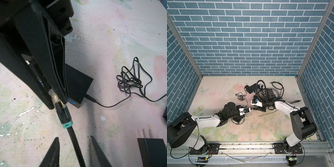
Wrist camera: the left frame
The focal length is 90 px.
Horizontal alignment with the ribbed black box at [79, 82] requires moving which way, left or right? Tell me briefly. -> right
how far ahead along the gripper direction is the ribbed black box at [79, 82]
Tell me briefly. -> Close to 125 millimetres.
